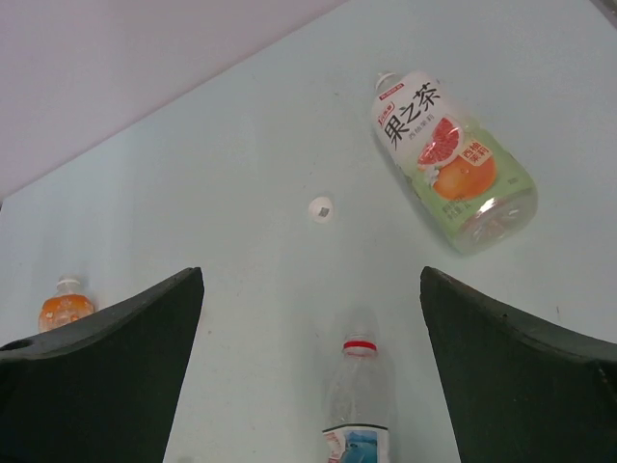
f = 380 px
If you scanned the image starting at its left edge, which would you reach last, the small round white plastic cap at pixel <322, 207> or the orange-liquid bottle at pixel <69, 306>?
1. the small round white plastic cap
2. the orange-liquid bottle
-> 1
If the orange-liquid bottle at pixel <69, 306> stays put and the small round white plastic cap at pixel <322, 207> is nudged sideways toward it, is the small round white plastic cap at pixel <322, 207> nudged right or left?
1. right
2. left
-> 2
